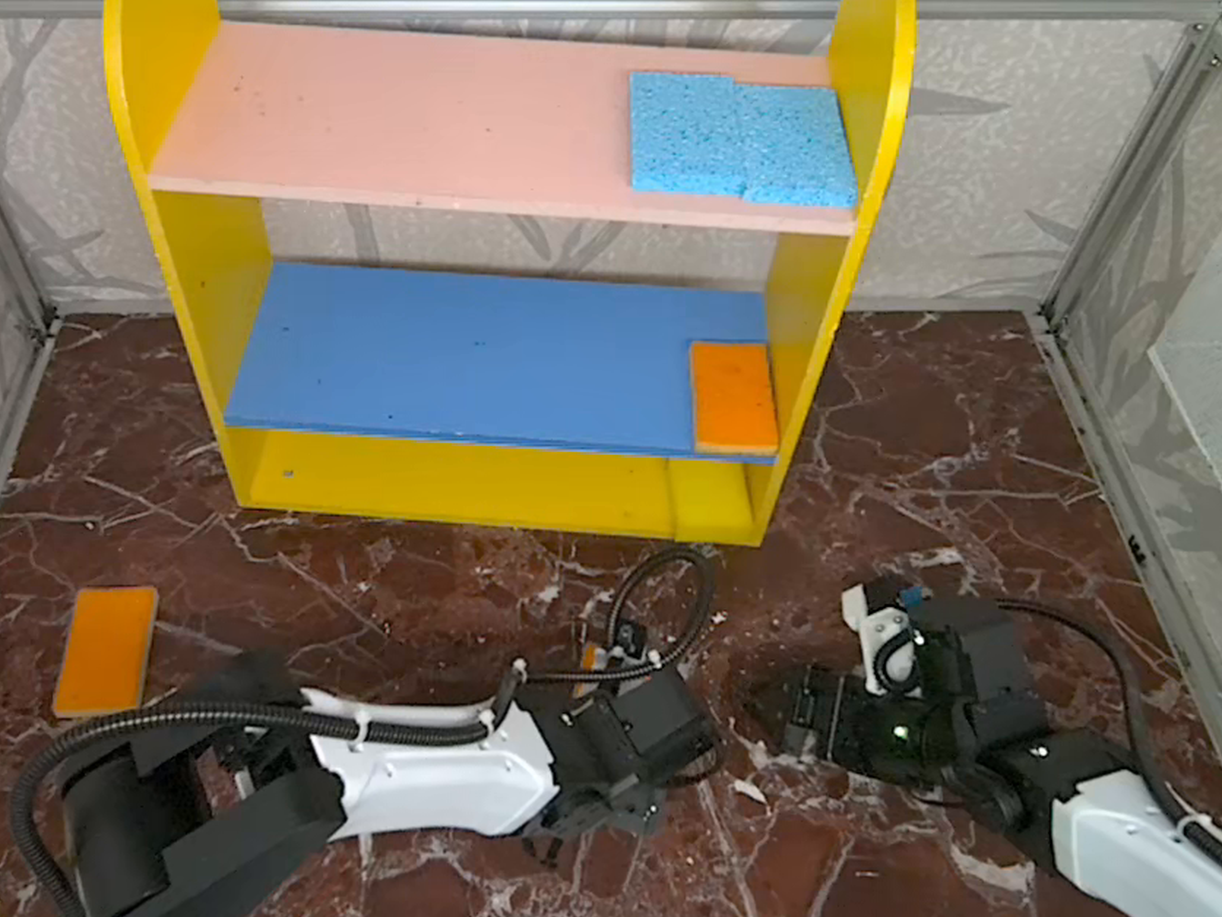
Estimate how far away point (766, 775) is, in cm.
89.3
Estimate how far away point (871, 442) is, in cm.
112.3
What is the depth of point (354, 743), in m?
0.512
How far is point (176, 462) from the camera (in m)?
1.105
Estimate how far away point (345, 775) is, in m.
0.491
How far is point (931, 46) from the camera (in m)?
1.038
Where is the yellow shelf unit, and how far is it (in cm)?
(586, 284), 123.6 cm
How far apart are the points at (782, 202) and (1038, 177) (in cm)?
58.2
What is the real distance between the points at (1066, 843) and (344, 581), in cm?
62.8
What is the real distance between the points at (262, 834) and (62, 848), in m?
0.499
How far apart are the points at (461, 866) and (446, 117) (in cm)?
57.8
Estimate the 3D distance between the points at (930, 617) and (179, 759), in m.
0.484
